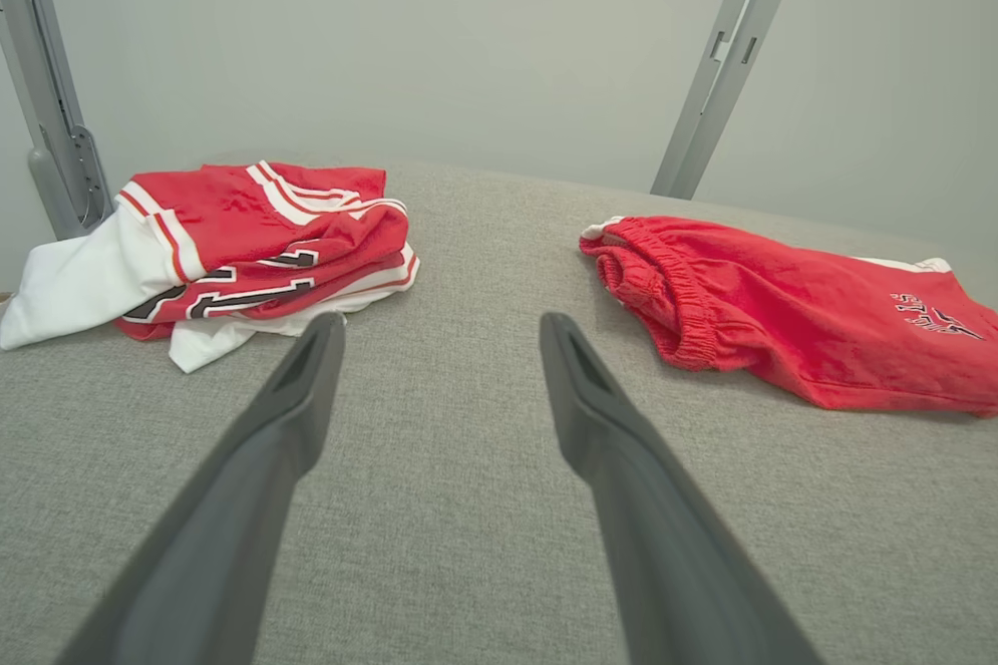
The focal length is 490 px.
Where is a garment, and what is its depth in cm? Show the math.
Position in the image: (232, 243)
Opposite edges: (18, 290), (406, 242)
Apparent size = √((406 − 18)² + (290 − 242)²) = 391 px
True size ≈ 22.1 cm
Distance = focal length × true size / apparent size = 490 × 22.1 / 391 = 27.7 cm
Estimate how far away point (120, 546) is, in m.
0.187
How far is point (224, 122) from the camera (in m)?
0.804
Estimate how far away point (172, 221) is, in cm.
29.5
